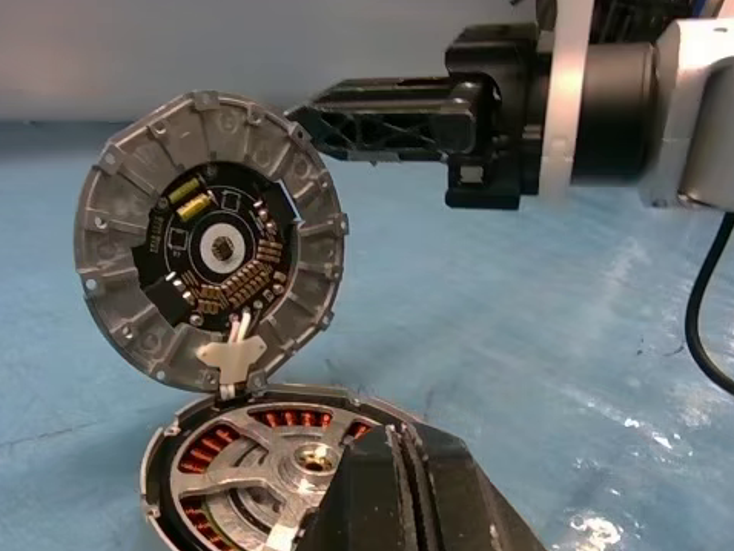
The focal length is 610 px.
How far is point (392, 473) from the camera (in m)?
0.080
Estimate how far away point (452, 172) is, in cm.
21.8
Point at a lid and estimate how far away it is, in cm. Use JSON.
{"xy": [211, 221], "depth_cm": 18.6}
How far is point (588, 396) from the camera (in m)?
0.308
